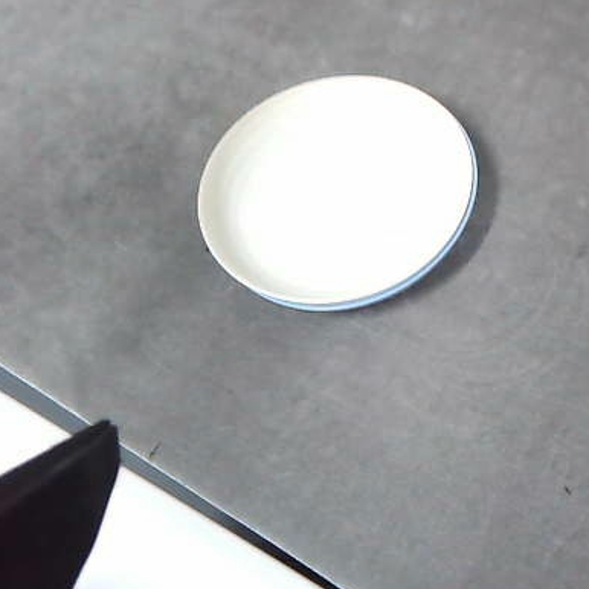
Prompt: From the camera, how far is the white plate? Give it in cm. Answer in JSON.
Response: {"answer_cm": 52.1}

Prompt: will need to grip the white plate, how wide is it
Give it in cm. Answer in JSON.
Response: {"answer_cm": 19.9}

